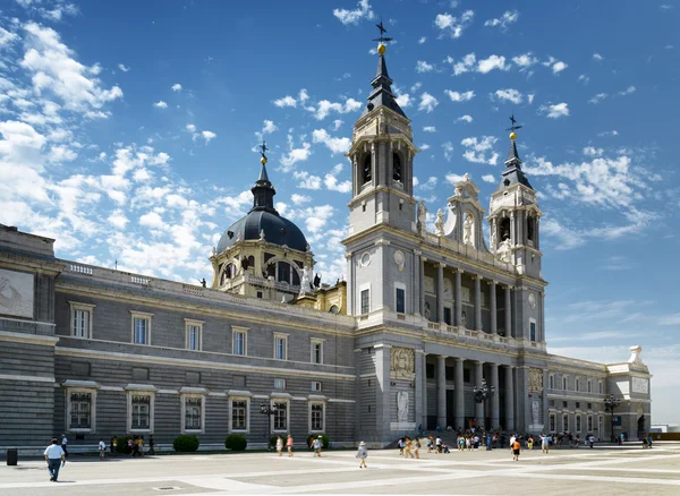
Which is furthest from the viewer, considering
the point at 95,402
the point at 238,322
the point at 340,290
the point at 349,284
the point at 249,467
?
the point at 340,290

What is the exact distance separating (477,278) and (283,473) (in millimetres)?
45201

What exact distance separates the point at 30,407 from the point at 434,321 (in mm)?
40109

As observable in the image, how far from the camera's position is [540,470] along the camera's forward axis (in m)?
33.4

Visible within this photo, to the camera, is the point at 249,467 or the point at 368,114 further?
the point at 368,114

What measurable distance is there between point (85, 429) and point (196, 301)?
11.8 m

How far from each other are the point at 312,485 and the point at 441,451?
26.3m

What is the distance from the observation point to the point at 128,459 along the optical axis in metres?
38.6

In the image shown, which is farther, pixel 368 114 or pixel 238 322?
pixel 368 114

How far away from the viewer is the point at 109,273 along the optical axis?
45.0 m

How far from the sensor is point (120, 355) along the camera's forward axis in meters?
44.5

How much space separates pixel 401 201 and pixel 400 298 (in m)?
9.06

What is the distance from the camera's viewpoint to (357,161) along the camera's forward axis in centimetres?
6381

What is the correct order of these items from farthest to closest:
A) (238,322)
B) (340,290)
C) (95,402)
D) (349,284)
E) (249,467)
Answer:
(340,290), (349,284), (238,322), (95,402), (249,467)

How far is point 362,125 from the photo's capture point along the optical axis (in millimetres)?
64688

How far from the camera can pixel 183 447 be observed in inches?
1764

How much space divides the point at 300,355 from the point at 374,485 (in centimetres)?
3084

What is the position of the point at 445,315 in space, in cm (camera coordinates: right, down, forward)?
(1102, 701, 6944)

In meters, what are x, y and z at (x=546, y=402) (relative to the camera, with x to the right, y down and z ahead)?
(23.52, 17.59, 75.94)

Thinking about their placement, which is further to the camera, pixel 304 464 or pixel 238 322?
pixel 238 322

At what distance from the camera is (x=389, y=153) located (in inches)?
2427

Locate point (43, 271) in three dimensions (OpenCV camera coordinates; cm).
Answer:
(-1743, 137, 3928)

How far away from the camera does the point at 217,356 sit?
50031mm
